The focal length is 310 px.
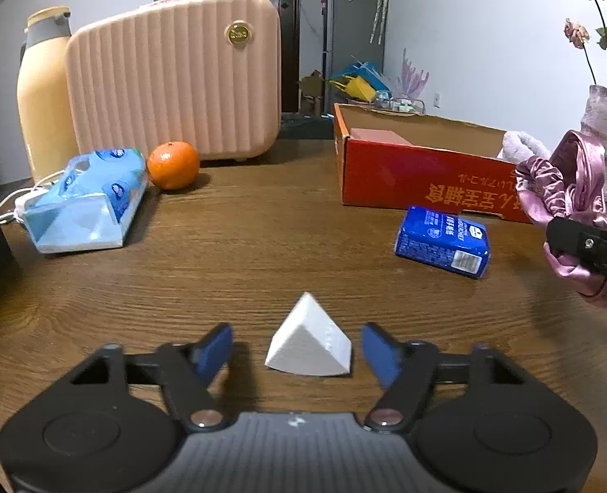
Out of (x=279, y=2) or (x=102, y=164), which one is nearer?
(x=102, y=164)

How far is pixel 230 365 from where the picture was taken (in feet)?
0.51

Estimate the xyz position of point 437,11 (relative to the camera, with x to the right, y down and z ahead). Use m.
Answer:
(0.831, -1.456, 1.357)

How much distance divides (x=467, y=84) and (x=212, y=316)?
5.382 ft

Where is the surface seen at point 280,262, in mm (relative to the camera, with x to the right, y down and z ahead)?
(-17, 12, 232)

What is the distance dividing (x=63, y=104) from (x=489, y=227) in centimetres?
60.4

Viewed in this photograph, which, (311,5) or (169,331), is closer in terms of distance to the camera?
(169,331)

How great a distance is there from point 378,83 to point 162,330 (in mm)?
2458

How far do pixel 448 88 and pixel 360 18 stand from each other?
1.48 metres

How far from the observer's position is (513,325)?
0.579ft

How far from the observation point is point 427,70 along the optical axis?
1.66 meters

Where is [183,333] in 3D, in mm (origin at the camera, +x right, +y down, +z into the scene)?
(-73, 52, 172)

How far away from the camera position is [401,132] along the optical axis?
46.7 centimetres

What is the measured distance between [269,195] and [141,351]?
21.4 centimetres

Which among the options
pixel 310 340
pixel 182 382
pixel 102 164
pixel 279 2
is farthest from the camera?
pixel 279 2

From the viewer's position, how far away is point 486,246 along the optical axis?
0.686ft

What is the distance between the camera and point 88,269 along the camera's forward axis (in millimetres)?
215

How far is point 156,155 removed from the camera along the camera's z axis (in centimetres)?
31.1

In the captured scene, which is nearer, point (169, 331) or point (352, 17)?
point (169, 331)

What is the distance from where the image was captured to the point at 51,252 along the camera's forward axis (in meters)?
0.22

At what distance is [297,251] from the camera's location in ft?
0.80

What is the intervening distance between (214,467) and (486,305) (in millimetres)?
213

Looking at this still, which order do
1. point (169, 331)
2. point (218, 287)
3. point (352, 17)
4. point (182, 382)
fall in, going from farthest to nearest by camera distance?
point (352, 17) > point (218, 287) > point (169, 331) > point (182, 382)
